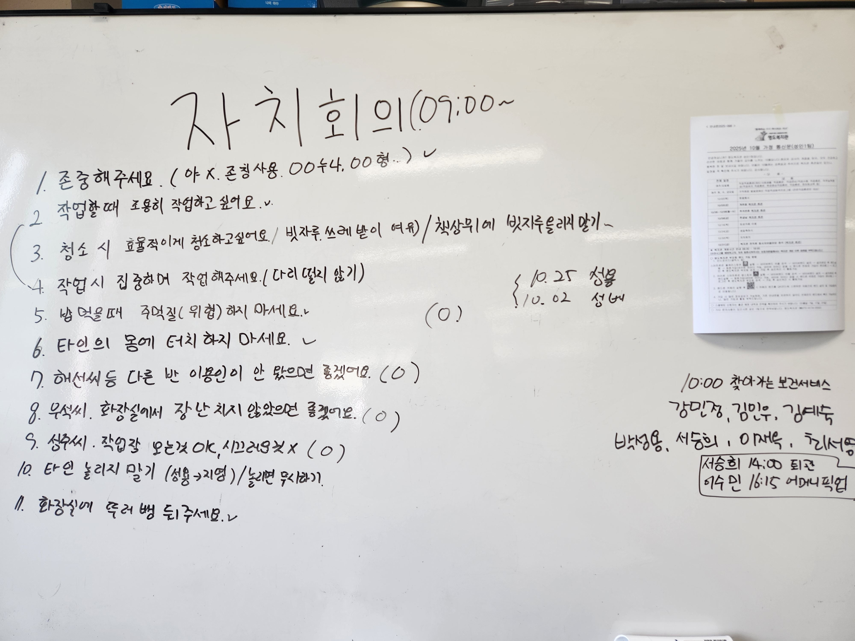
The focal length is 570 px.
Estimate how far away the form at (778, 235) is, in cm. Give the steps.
Edge pixels: (768, 115), (768, 331)
Real span ≈ 29.4 cm
Span in pixels = 331 - 115 = 216 px
Distance = focal length · real span / span in pixels = 570 · 29.4 / 216 = 77.6 cm
